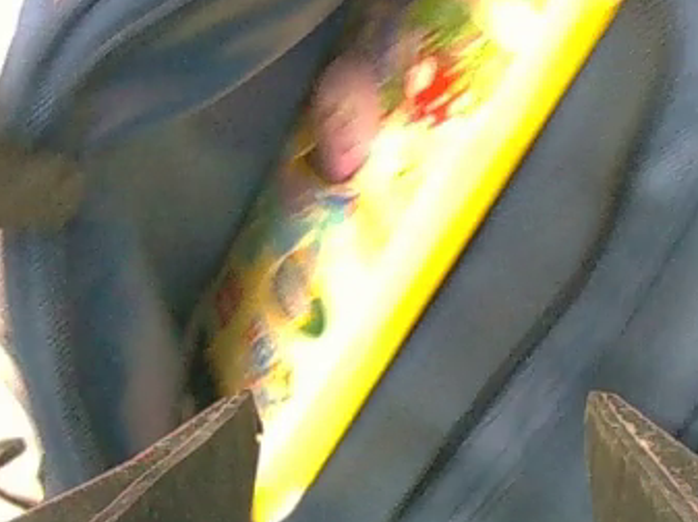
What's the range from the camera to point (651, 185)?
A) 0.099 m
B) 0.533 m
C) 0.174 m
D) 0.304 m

C

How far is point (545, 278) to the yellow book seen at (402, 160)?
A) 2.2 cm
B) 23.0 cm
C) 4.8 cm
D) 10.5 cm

C

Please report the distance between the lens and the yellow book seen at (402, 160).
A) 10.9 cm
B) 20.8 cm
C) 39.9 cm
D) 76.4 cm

B

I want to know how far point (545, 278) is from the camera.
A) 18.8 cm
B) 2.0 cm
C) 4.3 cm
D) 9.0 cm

A

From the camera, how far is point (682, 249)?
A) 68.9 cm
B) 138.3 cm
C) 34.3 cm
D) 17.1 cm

D

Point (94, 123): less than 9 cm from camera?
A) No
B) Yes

A

